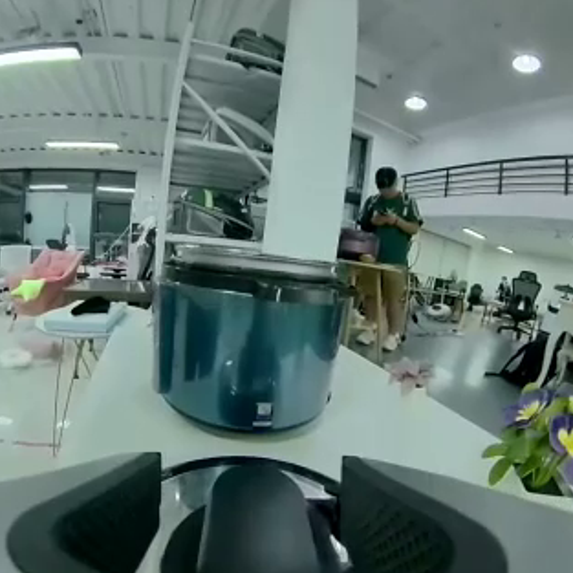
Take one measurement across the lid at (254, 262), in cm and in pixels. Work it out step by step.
Physical span ≈ 17.8 cm
Opposite edges: (177, 254), (337, 271)
Apparent span = √((337 − 177)² + (271 − 254)²) = 161 px
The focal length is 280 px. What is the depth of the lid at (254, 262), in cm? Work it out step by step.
Distance = focal length × physical span / apparent span = 280 × 17.8 / 161 = 31.0 cm
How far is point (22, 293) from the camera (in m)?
2.301
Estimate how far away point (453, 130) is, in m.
5.002
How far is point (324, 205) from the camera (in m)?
1.038
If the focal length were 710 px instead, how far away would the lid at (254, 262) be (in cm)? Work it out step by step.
Distance = focal length × physical span / apparent span = 710 × 17.8 / 161 = 78.5 cm
